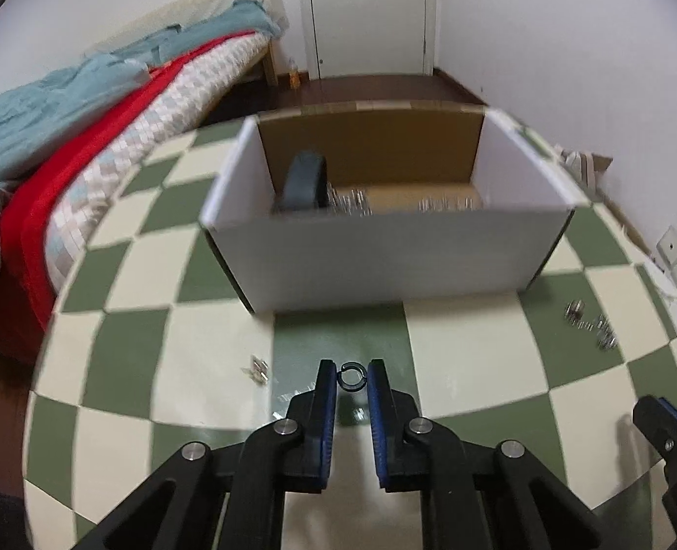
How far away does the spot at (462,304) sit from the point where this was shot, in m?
It's about 0.168 m away.
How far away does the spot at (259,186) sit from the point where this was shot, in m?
It's about 0.199 m away.
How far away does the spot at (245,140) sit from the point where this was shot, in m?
It's about 0.171 m away.
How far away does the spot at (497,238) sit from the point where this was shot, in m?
It's about 0.132 m away.
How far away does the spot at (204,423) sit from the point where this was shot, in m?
It's about 0.135 m away.
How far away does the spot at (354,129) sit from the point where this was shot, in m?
It's about 0.204 m away.
